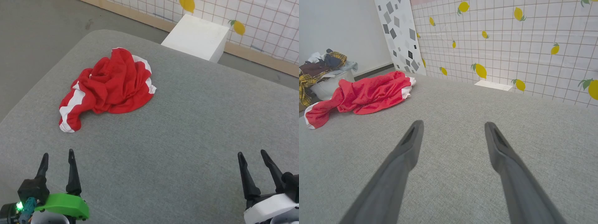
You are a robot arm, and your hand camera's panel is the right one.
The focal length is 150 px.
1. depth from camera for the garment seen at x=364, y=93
Estimated at 36.7 centimetres.
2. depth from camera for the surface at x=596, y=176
Estimated at 17.8 centimetres.
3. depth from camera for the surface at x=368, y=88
Estimated at 37.8 centimetres.
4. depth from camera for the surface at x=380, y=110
Estimated at 38.5 centimetres.
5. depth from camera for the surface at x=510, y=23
Estimated at 68.6 centimetres.
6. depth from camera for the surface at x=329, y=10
Estimated at 134.0 centimetres.
